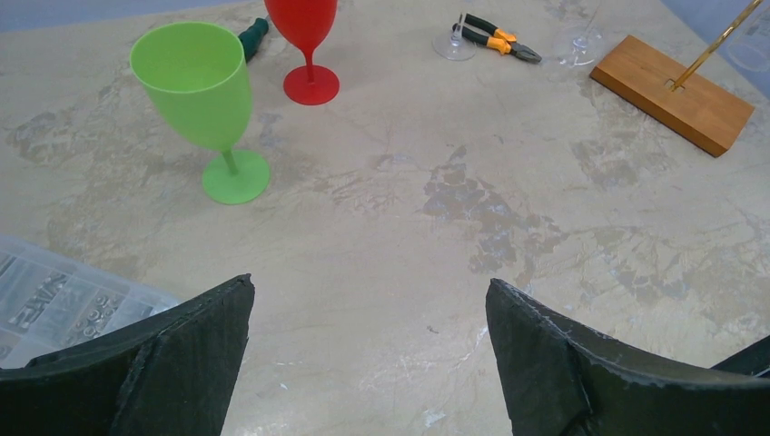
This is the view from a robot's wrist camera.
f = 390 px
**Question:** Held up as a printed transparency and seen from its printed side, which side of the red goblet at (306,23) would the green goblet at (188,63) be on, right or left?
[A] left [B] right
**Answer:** [A]

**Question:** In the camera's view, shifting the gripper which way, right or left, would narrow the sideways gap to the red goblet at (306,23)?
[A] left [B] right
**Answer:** [A]

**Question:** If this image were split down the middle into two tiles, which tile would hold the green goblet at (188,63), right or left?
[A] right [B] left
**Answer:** [B]

